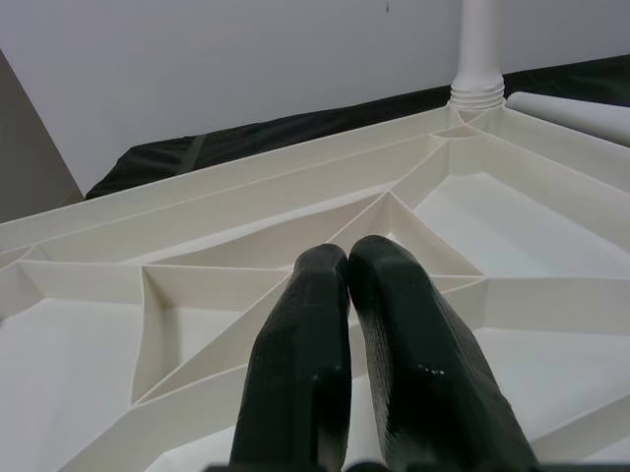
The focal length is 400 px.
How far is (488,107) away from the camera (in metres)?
0.302

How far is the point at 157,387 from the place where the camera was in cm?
13.5

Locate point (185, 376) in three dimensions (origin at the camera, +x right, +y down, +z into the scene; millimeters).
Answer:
(-46, 50, 142)

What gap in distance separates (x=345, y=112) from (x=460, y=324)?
0.492m

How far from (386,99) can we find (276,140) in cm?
16.1

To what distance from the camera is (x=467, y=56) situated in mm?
307

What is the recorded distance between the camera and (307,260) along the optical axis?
0.089m

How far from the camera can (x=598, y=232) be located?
0.655 ft

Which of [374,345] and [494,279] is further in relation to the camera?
[494,279]

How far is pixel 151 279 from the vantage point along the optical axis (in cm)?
20.0

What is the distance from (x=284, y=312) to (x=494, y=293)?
11.6cm

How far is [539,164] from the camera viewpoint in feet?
0.752

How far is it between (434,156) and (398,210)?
0.213 ft

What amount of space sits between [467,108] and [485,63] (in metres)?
0.035

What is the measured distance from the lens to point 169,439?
13.7 cm

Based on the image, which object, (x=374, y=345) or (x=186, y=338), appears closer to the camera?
(x=374, y=345)

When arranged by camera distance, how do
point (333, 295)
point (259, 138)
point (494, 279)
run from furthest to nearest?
point (259, 138), point (494, 279), point (333, 295)

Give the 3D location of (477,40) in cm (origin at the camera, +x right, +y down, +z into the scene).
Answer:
(12.2, -14.7, 29.9)

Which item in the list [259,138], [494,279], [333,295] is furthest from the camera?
[259,138]

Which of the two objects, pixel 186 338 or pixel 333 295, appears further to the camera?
pixel 186 338

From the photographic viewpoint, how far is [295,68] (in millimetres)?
588

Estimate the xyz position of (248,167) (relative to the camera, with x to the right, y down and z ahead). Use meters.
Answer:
(-0.047, -0.048, 0.285)
